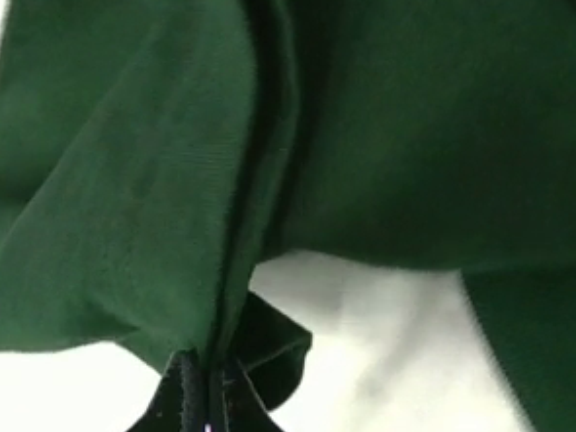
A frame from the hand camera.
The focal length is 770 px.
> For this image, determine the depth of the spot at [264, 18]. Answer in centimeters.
Looks like 14.3cm.
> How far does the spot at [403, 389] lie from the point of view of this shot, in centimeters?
Approximately 16.8cm.
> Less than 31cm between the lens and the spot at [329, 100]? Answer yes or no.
yes
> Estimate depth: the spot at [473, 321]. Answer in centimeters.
Estimated at 15.6cm.
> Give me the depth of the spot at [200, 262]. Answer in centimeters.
13.6cm from the camera.
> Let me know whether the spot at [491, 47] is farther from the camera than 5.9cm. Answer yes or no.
yes
